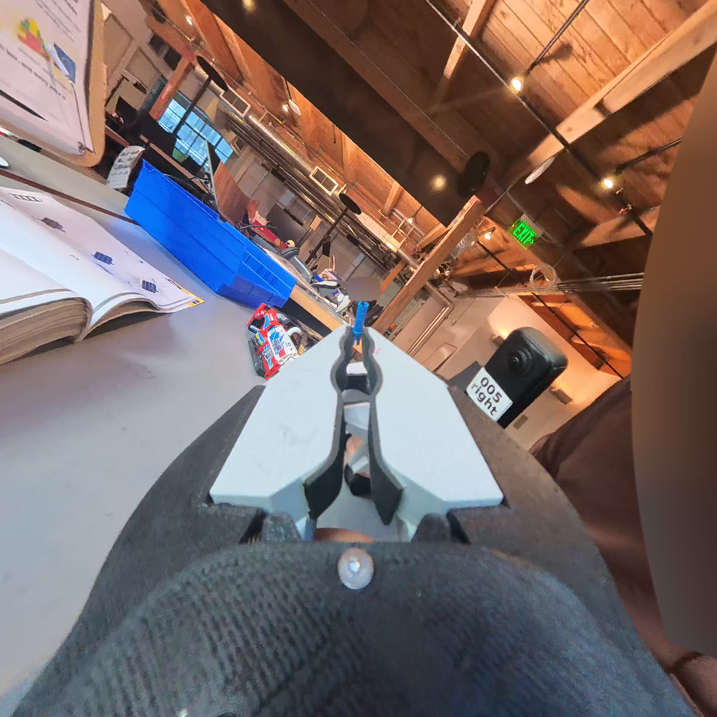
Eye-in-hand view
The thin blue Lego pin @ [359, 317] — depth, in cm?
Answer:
around 14 centimeters
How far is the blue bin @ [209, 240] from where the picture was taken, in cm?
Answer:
around 53 centimeters
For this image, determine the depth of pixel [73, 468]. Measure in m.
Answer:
around 0.13 meters
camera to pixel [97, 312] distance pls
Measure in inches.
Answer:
around 8 inches
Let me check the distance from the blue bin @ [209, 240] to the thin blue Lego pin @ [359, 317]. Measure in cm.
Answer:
around 50 centimeters
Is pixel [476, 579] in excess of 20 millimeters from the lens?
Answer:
yes
